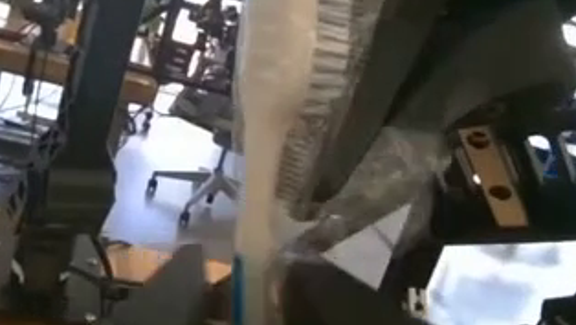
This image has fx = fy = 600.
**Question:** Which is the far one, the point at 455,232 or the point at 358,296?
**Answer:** the point at 455,232

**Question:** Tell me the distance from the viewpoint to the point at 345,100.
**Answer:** 4.3 inches

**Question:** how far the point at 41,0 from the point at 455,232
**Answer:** 67.4 inches

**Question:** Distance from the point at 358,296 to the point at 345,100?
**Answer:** 1.5 inches

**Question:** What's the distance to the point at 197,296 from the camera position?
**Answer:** 3.2 inches

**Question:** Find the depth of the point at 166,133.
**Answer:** 153.4 inches

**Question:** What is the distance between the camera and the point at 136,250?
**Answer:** 28.4 inches

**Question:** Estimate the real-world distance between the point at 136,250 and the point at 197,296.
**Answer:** 26.4 inches

